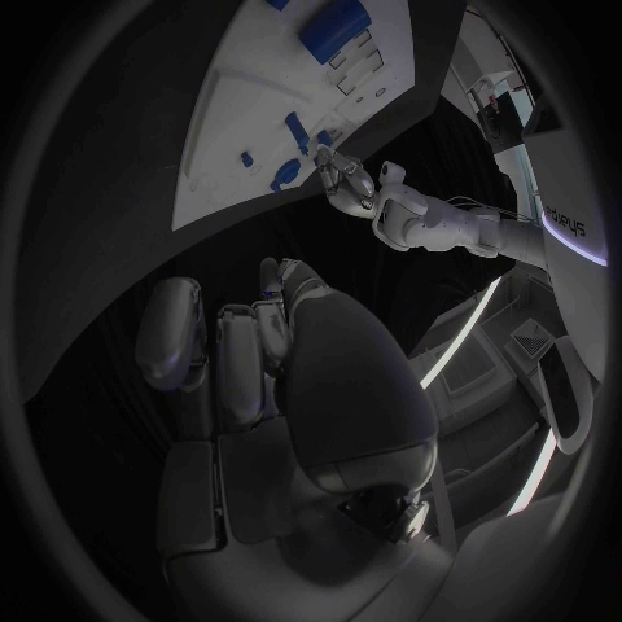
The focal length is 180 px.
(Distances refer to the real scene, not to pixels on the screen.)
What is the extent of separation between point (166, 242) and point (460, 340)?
209.3 cm

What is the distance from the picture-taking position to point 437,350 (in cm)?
205.1

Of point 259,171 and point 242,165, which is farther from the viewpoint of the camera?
point 259,171

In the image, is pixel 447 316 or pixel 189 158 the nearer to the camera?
pixel 189 158

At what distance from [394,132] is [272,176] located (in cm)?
51.0

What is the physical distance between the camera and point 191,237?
0.978 ft

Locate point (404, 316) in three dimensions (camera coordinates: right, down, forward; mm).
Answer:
(673, 31, 1082)

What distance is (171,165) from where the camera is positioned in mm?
132

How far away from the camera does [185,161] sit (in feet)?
0.45

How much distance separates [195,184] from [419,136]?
4.559 ft

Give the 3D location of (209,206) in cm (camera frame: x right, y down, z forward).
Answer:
(-16.7, -14.4, 25.1)

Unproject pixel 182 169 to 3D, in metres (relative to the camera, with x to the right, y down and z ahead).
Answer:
(-0.143, -0.131, 0.144)

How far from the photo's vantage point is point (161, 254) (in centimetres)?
24.9

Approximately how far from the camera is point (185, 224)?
9.37 inches

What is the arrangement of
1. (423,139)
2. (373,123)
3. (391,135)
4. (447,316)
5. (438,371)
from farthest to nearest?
(447,316) > (438,371) > (423,139) > (391,135) > (373,123)

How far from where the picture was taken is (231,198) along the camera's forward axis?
0.28 metres

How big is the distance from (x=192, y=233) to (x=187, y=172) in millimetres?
171

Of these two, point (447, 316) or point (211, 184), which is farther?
point (447, 316)

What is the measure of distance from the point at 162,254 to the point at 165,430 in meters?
0.98

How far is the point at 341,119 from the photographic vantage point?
9.50 inches

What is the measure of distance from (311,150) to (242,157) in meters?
0.20

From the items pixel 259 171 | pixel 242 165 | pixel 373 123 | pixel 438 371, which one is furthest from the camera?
pixel 438 371

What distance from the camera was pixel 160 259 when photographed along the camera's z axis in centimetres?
26.0
